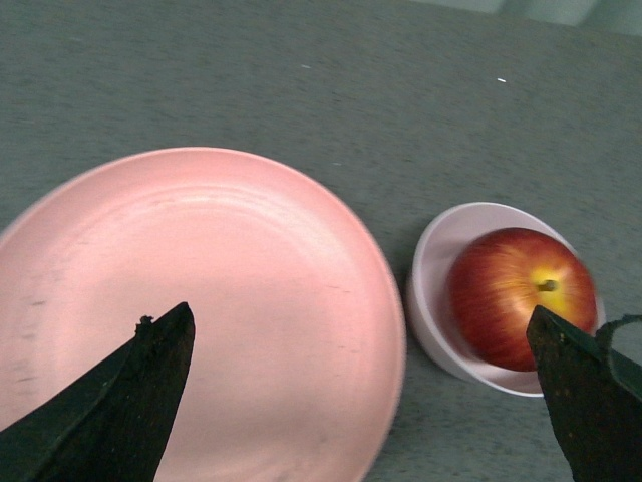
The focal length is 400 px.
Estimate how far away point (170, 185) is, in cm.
25.8
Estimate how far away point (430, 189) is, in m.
0.323
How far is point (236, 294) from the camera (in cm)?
24.3
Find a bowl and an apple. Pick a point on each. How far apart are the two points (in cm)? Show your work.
Bowl: at (459, 225), depth ≈ 26.9 cm
Apple: at (514, 270), depth ≈ 20.9 cm
Offset in the image plane ≈ 2.8 cm
Depth offset = 26.9 − 20.9 = 6.0 cm
Distance = √(offset in the image plane² + depth offset²) = √(2.8² + 6.0²) = 6.6 cm
